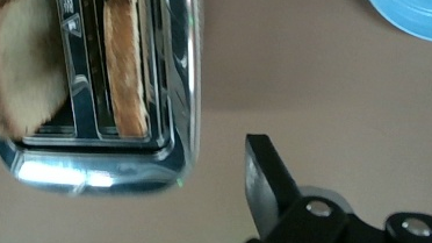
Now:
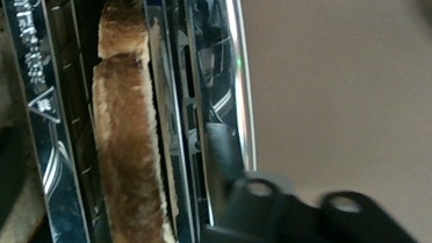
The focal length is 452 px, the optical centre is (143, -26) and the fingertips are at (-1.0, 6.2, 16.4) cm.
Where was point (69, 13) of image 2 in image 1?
out of view
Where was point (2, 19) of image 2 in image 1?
out of view
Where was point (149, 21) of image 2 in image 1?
out of view
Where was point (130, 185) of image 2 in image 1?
[121, 64]
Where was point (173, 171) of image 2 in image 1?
[148, 67]
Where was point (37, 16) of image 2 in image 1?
out of view
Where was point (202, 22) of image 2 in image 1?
out of view
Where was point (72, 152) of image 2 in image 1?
[87, 56]
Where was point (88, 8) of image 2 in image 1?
out of view
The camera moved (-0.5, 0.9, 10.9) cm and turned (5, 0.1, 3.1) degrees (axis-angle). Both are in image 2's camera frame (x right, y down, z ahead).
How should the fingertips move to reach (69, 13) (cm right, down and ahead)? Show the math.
In image 1: out of view, so can't triangulate
Depth ≈ 17.7 cm
Right of the camera = (x - centre x) × depth / focal length = (69 - 143) × 17.7 / 452 = -2.9 cm
Down from the camera = (y - centre y) × depth / focal length = (13 - (-26)) × 17.7 / 452 = 1.5 cm
From the fingertips = (right, down, depth) - fingertips = (-2.9, 1.5, 17.7) - (-1.0, 6.2, 16.4) = (-1.9, -4.7, 1.3) cm
Would closing now pinch that exact spot? no
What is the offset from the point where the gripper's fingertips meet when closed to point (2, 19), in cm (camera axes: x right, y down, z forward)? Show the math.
In image 1: out of view, so can't triangulate
Depth ≈ 18.8 cm
Right of the camera = (x - centre x) × depth / focal length = (2 - 143) × 18.8 / 452 = -5.9 cm
Down from the camera = (y - centre y) × depth / focal length = (19 - (-26)) × 18.8 / 452 = 1.9 cm
From the fingertips = (right, down, depth) - fingertips = (-5.9, 1.9, 18.8) - (-1.0, 6.2, 16.4) = (-4.9, -4.3, 2.4) cm
Would closing now pinch that exact spot? no
